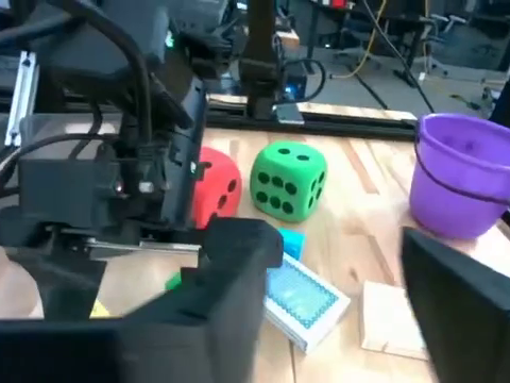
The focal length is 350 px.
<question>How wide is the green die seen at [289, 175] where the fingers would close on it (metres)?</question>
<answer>I'd say 0.095 metres.</answer>
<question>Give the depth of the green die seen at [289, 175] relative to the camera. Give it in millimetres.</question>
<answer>I'd estimate 416 millimetres.</answer>
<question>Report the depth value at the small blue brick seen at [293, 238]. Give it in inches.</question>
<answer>The camera is 14.8 inches from the small blue brick seen at [293, 238].</answer>
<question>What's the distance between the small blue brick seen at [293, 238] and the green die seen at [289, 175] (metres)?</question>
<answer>Roughly 0.081 metres.</answer>
